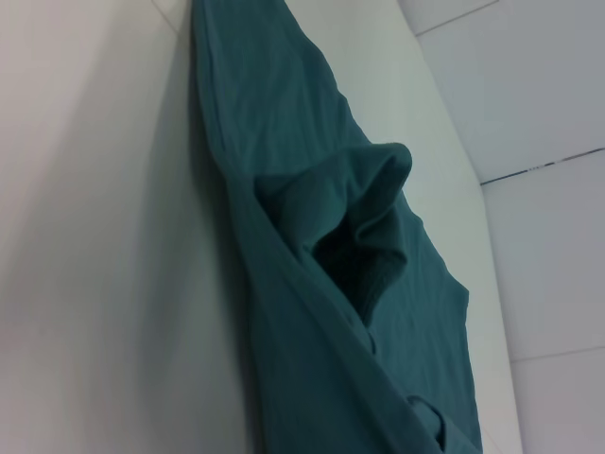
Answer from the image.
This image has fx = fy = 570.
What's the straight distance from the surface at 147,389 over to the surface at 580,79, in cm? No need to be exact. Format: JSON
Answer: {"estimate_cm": 94}
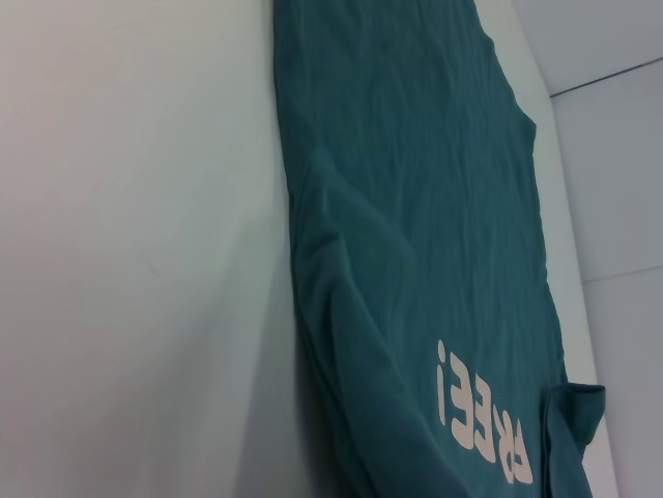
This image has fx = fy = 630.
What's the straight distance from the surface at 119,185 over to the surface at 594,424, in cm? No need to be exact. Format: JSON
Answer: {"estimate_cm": 53}
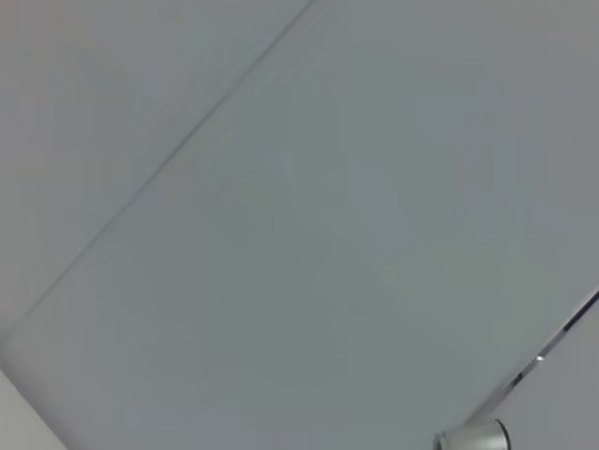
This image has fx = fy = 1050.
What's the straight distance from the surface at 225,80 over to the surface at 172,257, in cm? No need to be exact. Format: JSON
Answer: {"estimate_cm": 18}
